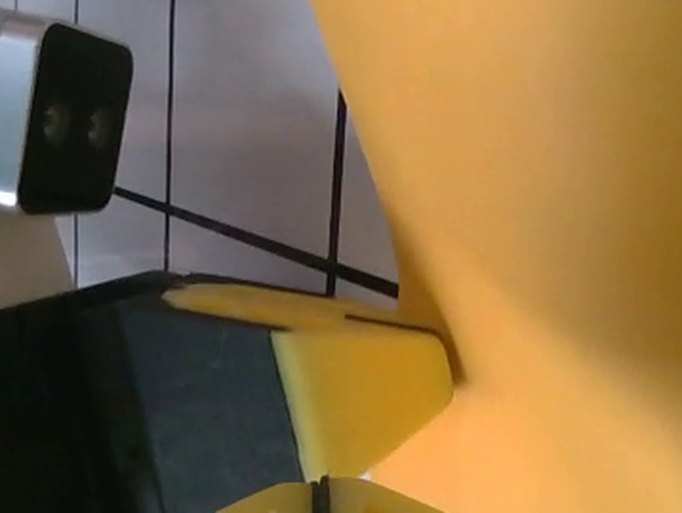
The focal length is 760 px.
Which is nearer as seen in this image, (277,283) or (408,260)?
(408,260)

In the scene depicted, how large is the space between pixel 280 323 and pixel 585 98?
71 mm

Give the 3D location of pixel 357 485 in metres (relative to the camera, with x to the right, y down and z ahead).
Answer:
(0.002, 0.026, 0.087)

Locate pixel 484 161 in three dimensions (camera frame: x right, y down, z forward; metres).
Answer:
(0.028, -0.018, 0.147)

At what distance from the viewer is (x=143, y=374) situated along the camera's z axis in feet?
0.498

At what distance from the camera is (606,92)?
4.99 inches

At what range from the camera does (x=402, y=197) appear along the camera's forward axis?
0.166 m

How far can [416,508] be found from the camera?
8.2 centimetres

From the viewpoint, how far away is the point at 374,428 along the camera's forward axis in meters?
0.151

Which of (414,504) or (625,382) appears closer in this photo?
(414,504)

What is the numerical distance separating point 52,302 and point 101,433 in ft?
0.098

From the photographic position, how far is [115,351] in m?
0.153

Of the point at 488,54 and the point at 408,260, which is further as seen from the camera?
the point at 408,260

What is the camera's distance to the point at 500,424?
0.520ft

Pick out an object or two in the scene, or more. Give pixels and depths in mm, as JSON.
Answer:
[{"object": "paper", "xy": [612, 258], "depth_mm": 130}]

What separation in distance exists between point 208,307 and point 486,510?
0.074 m

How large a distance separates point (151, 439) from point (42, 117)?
2.75 inches

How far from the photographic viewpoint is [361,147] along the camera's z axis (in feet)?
0.618
